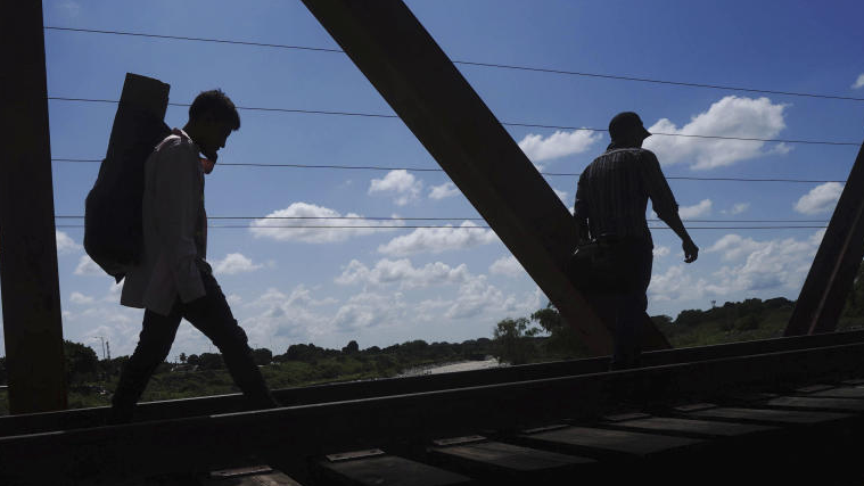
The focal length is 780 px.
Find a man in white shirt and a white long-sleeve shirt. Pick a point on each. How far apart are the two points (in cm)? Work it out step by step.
Man in white shirt: pixel (182, 260), depth ≈ 340.4 cm
White long-sleeve shirt: pixel (171, 230), depth ≈ 341.6 cm
Difference in the image plane ≈ 14.1 cm
Depth difference = 341.6 − 340.4 = 1.2 cm
Distance = √(difference in the image plane² + depth difference²) = √(14.1² + 1.2²) = 14.2 cm
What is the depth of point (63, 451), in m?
2.34
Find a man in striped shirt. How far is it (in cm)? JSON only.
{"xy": [627, 225], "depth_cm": 491.0}
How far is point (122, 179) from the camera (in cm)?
347.1
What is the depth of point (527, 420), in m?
2.99
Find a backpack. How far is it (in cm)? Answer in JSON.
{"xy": [125, 178], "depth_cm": 347.8}
